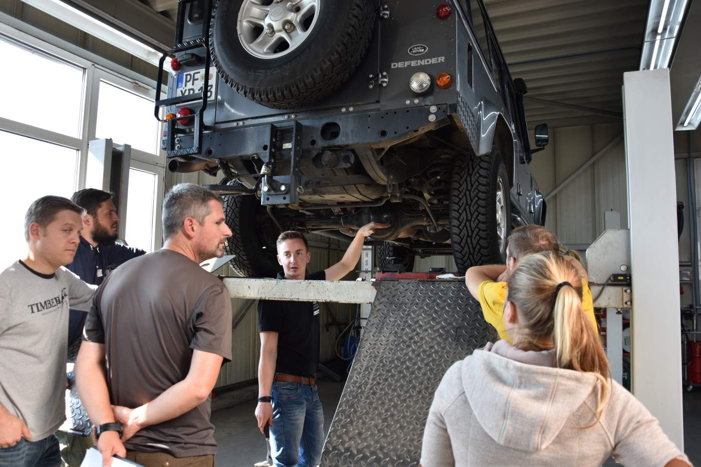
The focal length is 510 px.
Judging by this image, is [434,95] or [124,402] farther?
[434,95]

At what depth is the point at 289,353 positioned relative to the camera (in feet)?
10.2

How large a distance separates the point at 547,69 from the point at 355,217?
5.76 meters

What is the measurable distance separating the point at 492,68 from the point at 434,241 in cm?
168

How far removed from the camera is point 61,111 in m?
5.08

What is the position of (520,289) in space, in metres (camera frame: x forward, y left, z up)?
(1.22, -0.40, -0.13)

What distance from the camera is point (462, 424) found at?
1.14m

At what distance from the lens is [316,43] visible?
103 inches

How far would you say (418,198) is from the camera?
3.50 meters

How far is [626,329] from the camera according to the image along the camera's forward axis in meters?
8.86

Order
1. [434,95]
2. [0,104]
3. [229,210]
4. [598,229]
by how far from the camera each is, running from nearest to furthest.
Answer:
1. [434,95]
2. [229,210]
3. [0,104]
4. [598,229]

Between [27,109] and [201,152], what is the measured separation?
8.70ft

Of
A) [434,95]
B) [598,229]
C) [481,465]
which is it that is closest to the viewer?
[481,465]

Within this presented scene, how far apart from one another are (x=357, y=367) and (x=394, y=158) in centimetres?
147

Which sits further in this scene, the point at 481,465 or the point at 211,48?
the point at 211,48

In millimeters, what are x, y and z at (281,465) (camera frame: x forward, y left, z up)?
(2902, 391, -1307)

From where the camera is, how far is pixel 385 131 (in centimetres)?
274

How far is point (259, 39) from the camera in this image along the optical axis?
9.38 feet

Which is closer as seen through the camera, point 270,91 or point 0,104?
point 270,91

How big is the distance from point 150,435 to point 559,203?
10.7 metres

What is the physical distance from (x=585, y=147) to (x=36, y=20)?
9968 millimetres

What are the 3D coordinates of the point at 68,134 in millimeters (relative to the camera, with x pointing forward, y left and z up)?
(5102, 2791, 983)

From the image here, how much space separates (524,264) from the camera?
128 centimetres
